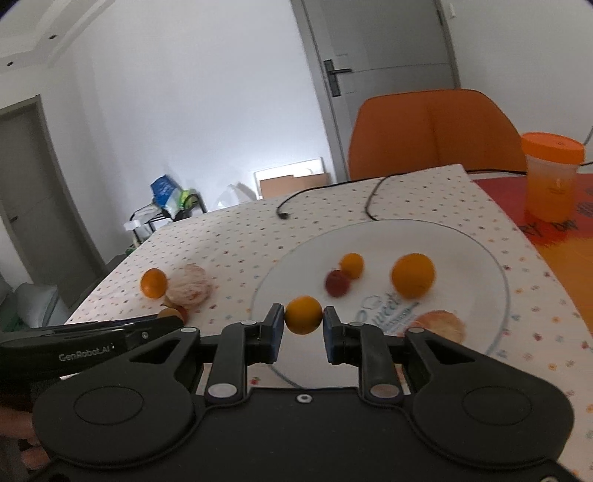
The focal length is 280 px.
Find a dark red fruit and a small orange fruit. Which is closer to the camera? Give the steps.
Dark red fruit: at (337, 283), depth ≈ 25.5 cm
Small orange fruit: at (302, 314), depth ≈ 12.5 cm
Compare the depths: 12.5 < 25.5
Closer to the camera: small orange fruit
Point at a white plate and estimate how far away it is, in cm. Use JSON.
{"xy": [482, 251], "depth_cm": 20.6}
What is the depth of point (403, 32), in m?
1.18
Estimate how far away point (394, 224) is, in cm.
28.6
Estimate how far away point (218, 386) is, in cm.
5.8
